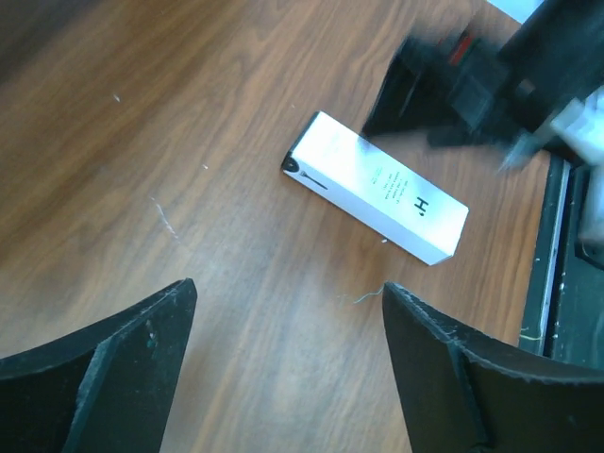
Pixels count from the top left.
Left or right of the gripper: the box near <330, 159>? right
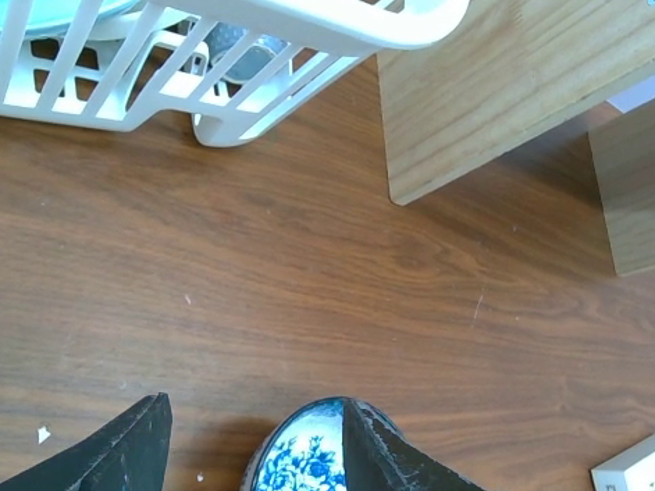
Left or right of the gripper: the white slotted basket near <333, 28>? right
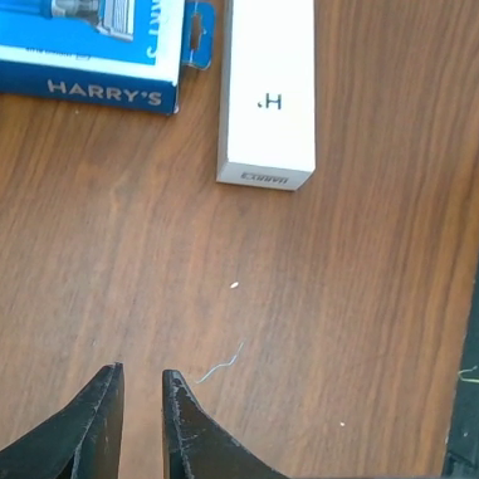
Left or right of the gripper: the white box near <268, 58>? right
